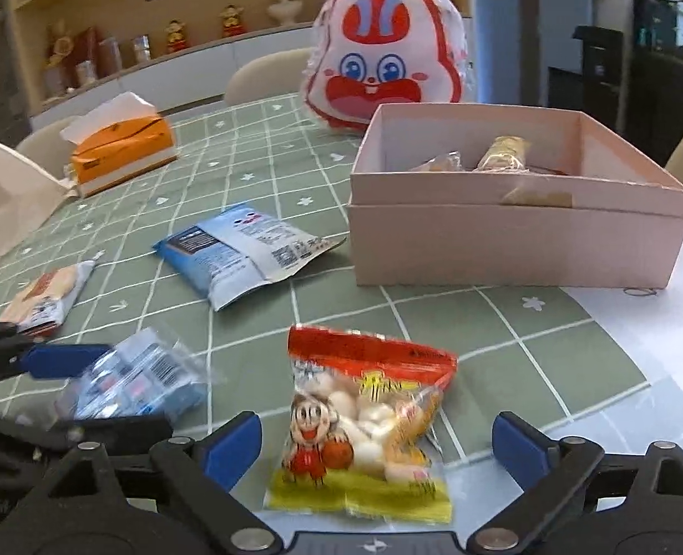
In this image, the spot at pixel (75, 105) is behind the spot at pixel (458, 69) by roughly 29.9 in.
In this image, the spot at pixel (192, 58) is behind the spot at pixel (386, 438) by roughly 42.8 in.
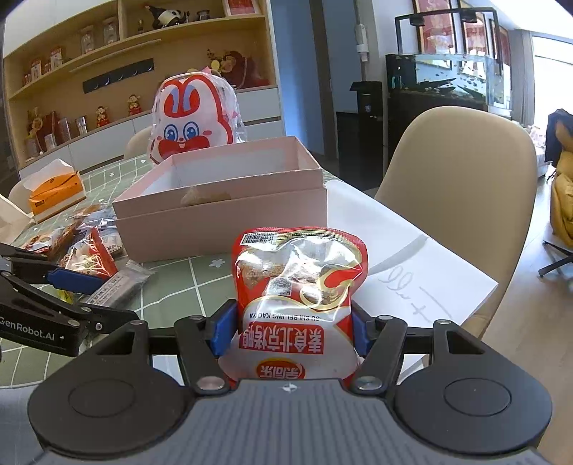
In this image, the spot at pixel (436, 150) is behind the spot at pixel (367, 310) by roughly 13.6 in.
